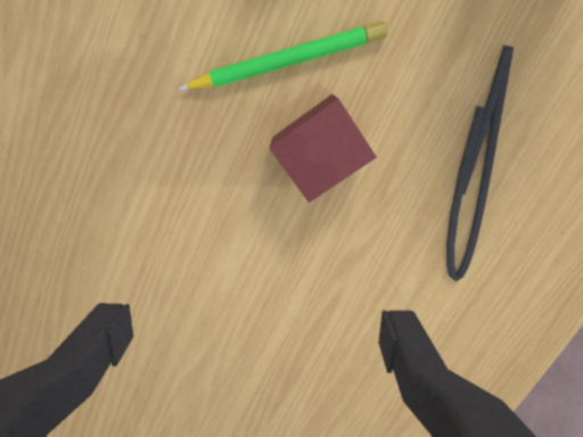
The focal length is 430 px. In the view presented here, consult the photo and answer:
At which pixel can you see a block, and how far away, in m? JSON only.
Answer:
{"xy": [321, 148], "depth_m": 0.211}

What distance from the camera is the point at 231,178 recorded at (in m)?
0.254

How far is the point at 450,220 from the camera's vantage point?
0.847 feet

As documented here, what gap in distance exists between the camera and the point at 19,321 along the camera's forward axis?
0.288m

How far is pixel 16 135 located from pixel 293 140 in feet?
0.538

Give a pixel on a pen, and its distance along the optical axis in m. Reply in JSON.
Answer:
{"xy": [292, 56], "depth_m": 0.223}

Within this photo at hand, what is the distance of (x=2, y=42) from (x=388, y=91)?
210mm

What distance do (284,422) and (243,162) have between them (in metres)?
0.197

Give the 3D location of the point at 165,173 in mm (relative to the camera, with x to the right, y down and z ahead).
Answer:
(-75, -27, 253)

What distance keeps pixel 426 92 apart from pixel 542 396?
0.617 meters

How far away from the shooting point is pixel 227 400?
1.016 feet

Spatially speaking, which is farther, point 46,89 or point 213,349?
point 213,349

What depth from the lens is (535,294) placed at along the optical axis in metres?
0.279

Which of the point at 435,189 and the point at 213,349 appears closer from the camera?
the point at 435,189

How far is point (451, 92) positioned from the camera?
237 mm

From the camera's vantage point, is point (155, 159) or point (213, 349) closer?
point (155, 159)

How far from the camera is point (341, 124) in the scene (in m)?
0.207

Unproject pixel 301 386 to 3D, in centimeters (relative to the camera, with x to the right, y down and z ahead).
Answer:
(0.7, 12.0, 30.5)

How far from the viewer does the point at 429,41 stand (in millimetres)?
228
